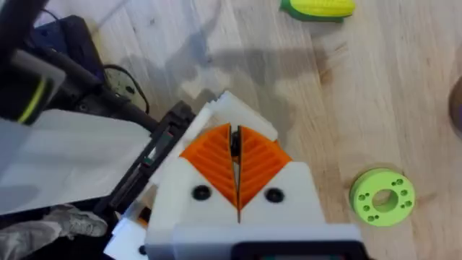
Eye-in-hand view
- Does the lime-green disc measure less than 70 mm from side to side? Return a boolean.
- false
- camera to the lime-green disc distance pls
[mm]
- roughly 390 mm
